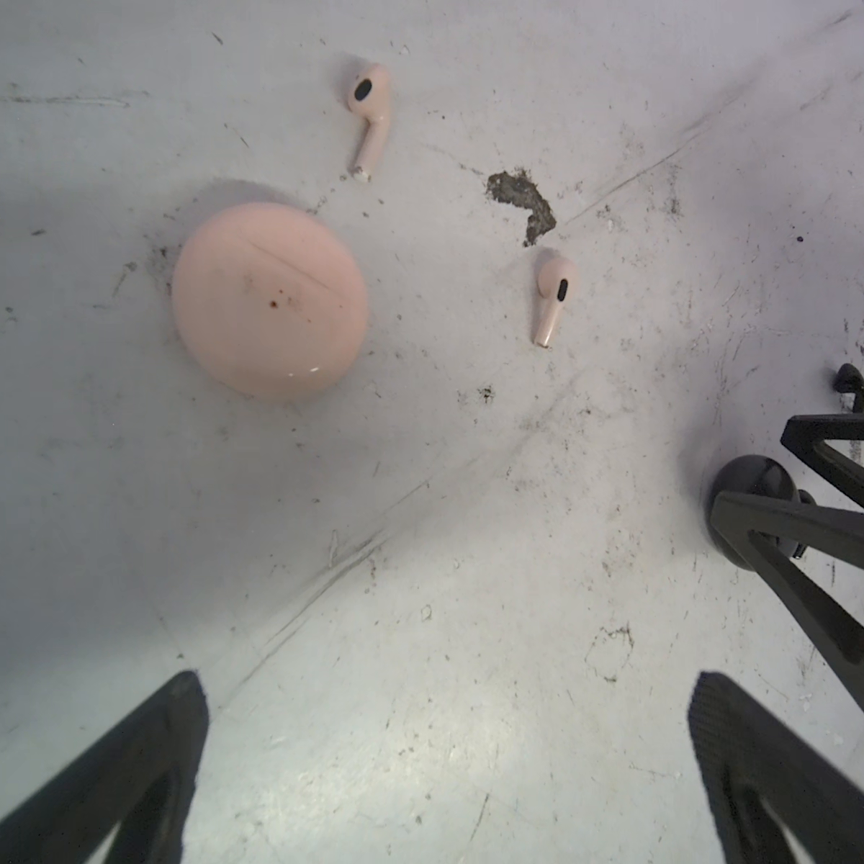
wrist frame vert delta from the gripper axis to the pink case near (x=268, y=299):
up: 6 centimeters
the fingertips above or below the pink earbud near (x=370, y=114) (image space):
below
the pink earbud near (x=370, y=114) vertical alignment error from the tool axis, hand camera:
up: 10 centimeters
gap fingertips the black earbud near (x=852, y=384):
30 centimeters
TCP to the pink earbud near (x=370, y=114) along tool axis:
12 centimeters
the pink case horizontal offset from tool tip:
left: 5 centimeters
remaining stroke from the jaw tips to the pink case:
6 centimeters
